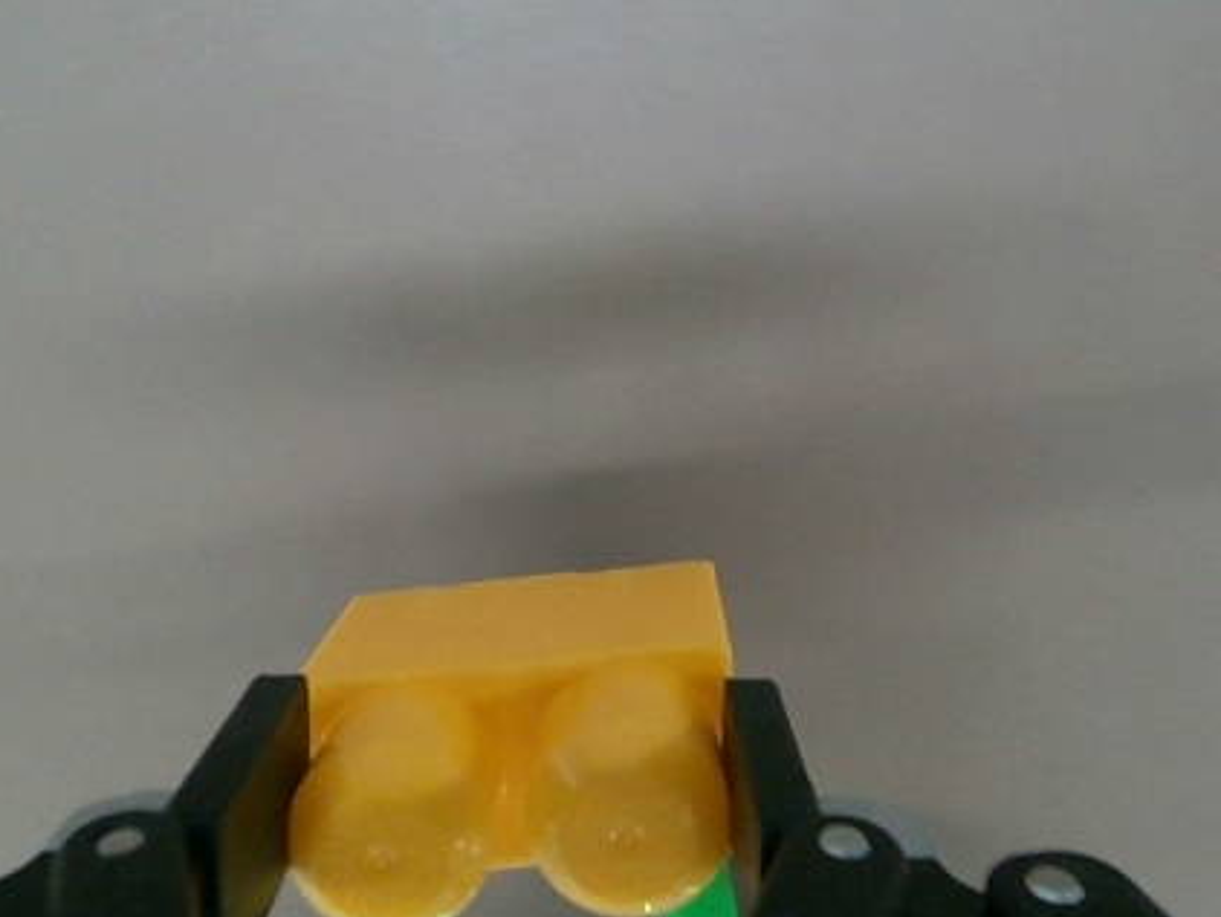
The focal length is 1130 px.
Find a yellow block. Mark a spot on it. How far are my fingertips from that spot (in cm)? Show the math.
Where the fingertips would meet: at (514, 731), depth ≈ 16.4 cm
Yellow block: at (501, 721), depth ≈ 15.1 cm
Forward = object depth - fingertip depth = 15.1 - 16.4 = -1.3 cm
Right of the fingertips ≈ -0.1 cm
Down from the fingertips ≈ -0.6 cm
Distance = √(forward² + right² + down²) = √((-1.3)² + (-0.1)² + (-0.6)²) = 1.4 cm
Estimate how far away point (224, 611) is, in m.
0.333
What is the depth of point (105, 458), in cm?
32.4
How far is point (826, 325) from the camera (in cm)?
31.2
